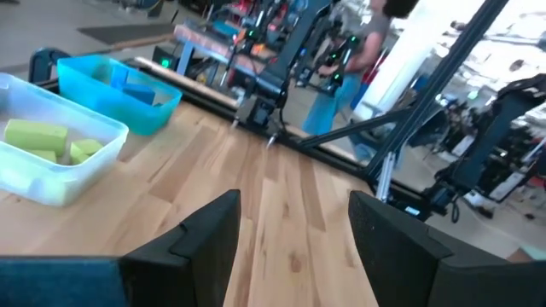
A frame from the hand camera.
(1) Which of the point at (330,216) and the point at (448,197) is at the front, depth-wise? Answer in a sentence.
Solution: It's the point at (330,216).
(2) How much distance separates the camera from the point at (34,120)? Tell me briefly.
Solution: Estimated at 0.390 meters.
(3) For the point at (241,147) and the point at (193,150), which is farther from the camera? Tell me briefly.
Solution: Looks like the point at (241,147).
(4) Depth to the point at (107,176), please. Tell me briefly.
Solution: 0.385 meters from the camera.
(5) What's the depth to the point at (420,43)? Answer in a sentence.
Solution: Its depth is about 3.362 meters.
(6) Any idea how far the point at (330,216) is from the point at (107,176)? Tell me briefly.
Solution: Roughly 0.403 meters.
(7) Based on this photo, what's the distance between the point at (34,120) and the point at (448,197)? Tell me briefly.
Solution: ~0.993 meters
